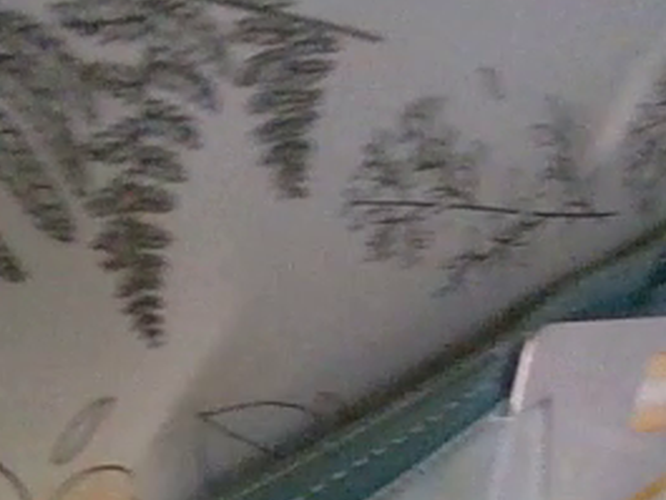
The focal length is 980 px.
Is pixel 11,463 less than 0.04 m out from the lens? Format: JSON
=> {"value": false}
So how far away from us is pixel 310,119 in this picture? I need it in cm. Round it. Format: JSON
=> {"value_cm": 9}
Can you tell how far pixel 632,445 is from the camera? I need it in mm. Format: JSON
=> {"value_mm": 133}
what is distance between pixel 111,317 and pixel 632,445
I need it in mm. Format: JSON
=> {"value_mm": 82}
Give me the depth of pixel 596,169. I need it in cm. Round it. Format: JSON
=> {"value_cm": 14}
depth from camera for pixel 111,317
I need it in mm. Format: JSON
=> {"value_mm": 78}
